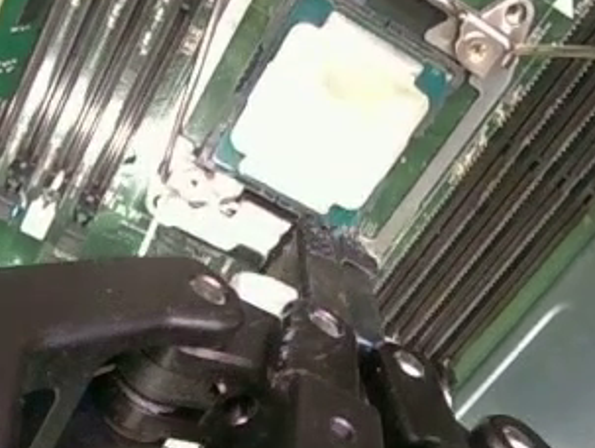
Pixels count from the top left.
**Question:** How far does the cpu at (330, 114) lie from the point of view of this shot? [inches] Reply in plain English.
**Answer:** The cpu at (330, 114) sits 8.4 inches from the camera.

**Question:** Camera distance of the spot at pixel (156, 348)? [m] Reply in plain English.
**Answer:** Along the camera's viewing axis, the spot at pixel (156, 348) is 0.104 meters out.

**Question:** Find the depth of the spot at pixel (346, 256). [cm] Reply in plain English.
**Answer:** The spot at pixel (346, 256) is at a depth of 15.8 centimeters.

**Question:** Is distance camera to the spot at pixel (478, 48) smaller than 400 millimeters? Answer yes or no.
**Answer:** yes

